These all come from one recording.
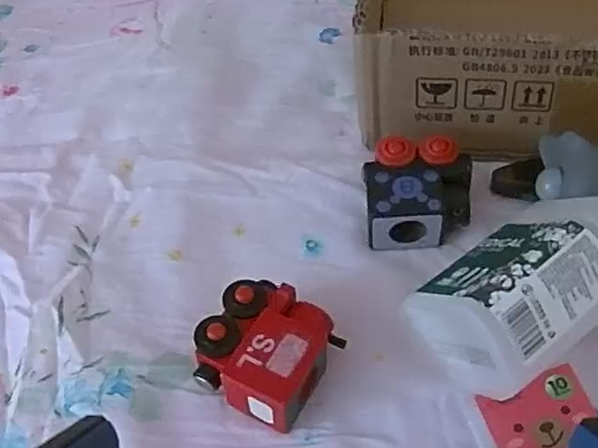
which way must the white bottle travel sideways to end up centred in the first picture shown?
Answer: Left.
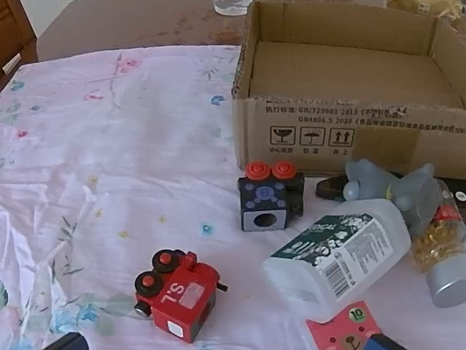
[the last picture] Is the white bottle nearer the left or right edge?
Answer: Right.
